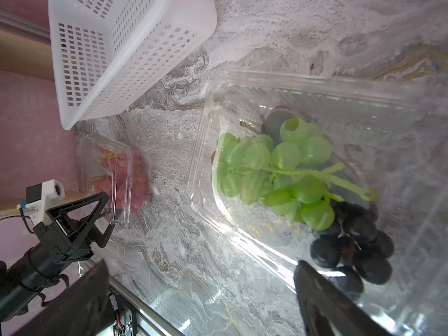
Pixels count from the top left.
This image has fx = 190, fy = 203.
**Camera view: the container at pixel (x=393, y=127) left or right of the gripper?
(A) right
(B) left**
A

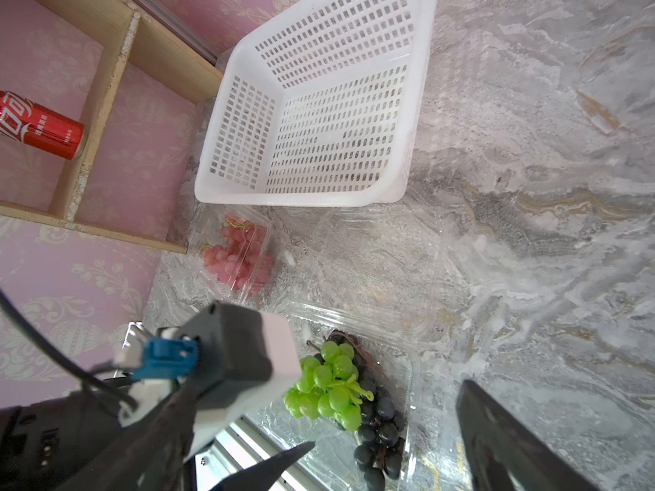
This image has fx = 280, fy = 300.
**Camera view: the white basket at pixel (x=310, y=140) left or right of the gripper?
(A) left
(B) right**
A

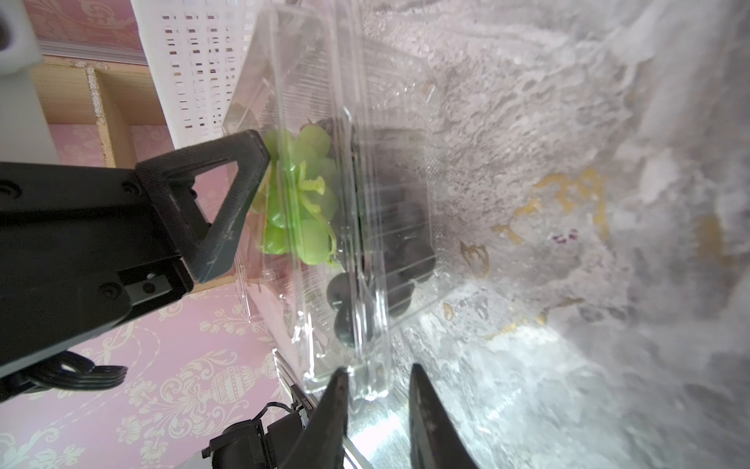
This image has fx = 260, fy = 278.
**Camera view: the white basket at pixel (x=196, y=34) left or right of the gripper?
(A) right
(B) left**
B

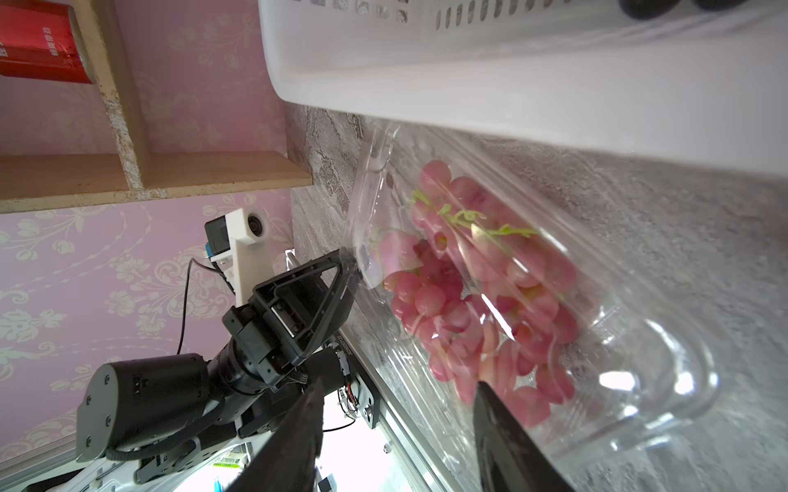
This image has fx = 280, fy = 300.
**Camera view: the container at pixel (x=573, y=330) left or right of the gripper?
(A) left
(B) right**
B

